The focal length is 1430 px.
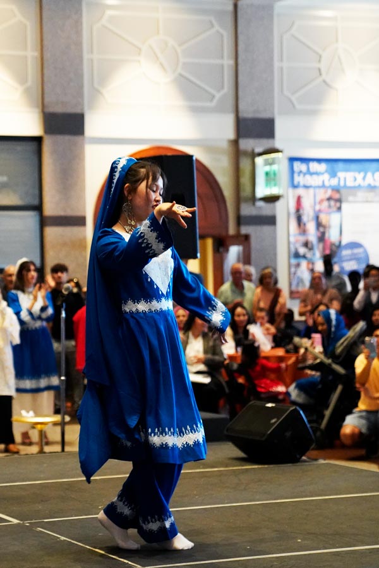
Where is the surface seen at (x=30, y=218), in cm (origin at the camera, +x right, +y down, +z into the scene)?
(-197, -82, 1768)

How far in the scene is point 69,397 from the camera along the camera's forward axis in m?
14.5

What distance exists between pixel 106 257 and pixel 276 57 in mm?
13950

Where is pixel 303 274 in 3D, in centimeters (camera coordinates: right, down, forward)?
(153, -12, 1920)

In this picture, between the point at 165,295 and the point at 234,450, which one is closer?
the point at 165,295

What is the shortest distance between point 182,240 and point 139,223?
390 cm

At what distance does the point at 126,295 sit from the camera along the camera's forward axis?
18.6 feet

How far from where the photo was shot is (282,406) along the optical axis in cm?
939

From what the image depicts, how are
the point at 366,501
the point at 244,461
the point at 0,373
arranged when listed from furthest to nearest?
1. the point at 0,373
2. the point at 244,461
3. the point at 366,501

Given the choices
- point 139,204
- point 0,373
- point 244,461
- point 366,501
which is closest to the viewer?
point 139,204

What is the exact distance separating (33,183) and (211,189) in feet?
8.05

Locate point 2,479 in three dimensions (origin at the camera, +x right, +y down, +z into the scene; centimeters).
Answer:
(-112, 117, 853)

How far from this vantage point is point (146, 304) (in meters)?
5.67

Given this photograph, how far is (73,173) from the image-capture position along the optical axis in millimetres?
17644

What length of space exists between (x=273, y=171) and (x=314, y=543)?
12.8 metres

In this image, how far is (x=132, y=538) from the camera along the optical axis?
6.16m

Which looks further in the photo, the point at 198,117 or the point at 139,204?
the point at 198,117

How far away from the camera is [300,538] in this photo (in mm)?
6065

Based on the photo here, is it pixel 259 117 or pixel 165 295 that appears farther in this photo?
pixel 259 117

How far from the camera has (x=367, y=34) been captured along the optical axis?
19673 millimetres

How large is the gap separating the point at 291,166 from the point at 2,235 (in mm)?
4148

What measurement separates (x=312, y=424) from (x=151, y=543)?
6.13 m

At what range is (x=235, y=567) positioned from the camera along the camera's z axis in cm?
538
